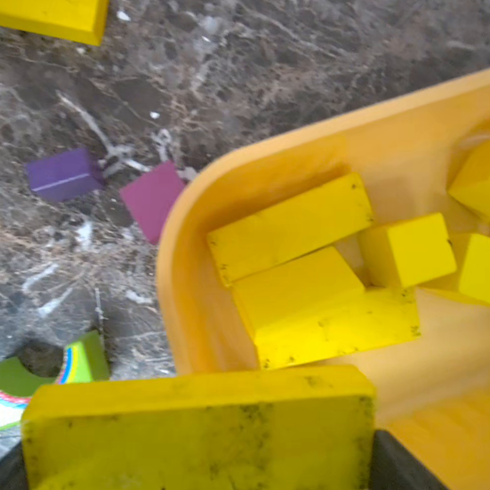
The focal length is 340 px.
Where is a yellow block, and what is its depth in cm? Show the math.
Position in the image: (134, 446)
Opposite edges: (24, 455), (373, 430)
Apparent size = √((373 − 24)² + (455 − 430)²) = 350 px
True size ≈ 8.9 cm
Depth = focal length × true size ÷ apparent size = 340 × 8.9 ÷ 350 = 8.6 cm
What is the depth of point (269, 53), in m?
0.20
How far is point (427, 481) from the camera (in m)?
0.07
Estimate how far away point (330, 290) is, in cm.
17.0
